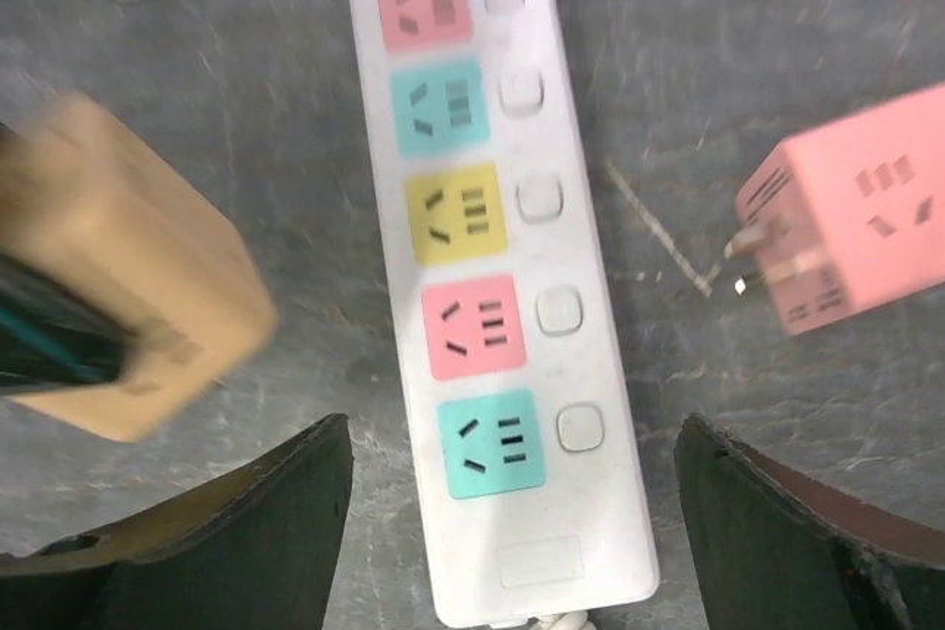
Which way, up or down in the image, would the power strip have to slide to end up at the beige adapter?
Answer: up
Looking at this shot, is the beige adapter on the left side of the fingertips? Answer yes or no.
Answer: yes
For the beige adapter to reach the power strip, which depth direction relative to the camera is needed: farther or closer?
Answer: farther
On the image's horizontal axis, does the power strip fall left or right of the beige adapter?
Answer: right
